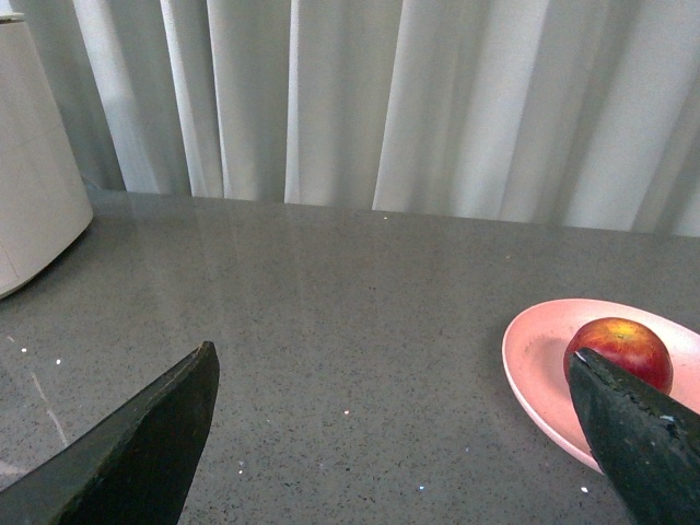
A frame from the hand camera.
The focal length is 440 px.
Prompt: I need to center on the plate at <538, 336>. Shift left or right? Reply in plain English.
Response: I'm going with right.

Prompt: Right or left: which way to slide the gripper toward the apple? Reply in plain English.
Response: right

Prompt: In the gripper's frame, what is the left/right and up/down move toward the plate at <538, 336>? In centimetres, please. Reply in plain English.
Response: It's 19.3 centimeters right and 22.4 centimeters down in the gripper's frame.

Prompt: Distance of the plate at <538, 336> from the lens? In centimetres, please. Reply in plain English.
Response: The plate at <538, 336> sits about 46.2 centimeters away.

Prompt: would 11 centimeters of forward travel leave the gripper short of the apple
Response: yes

